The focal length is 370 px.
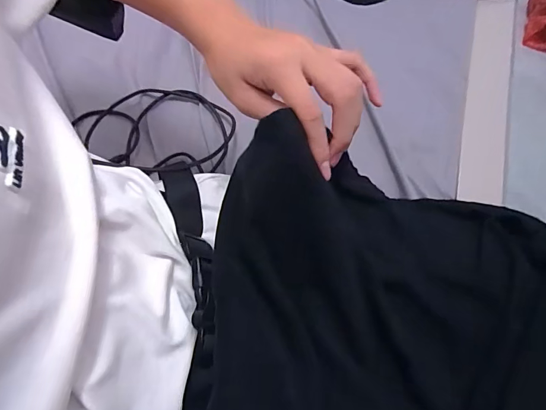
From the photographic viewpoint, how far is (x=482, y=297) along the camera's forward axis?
0.330 metres

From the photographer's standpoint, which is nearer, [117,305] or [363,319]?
[117,305]

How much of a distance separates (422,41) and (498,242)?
0.348 metres

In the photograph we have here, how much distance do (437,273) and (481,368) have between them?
10.2 centimetres

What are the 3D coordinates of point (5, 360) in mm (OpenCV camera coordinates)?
(-128, 75, 184)

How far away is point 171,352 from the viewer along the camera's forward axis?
0.272 meters

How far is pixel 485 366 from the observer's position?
338 millimetres

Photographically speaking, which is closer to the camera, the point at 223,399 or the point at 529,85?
the point at 223,399

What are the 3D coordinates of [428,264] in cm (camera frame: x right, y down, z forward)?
(14.4, 5.5, 33.4)

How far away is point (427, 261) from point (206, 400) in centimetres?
22.5

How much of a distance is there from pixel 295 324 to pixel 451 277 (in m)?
0.149

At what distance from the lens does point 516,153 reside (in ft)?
3.794

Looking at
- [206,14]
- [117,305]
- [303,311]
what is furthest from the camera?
[303,311]

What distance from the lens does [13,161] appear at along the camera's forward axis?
0.197 meters

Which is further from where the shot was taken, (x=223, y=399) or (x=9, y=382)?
(x=223, y=399)

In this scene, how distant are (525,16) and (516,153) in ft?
1.401

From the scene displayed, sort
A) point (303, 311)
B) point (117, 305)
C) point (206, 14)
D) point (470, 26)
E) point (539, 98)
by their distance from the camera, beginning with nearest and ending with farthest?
point (117, 305) < point (206, 14) < point (303, 311) < point (470, 26) < point (539, 98)

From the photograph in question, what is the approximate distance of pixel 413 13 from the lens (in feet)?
1.837

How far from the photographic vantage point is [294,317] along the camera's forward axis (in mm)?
328

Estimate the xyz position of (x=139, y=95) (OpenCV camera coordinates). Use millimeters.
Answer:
(-181, -149, 529)

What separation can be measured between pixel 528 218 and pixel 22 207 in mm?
402

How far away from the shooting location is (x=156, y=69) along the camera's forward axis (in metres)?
0.558

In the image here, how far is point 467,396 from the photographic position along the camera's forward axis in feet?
1.087
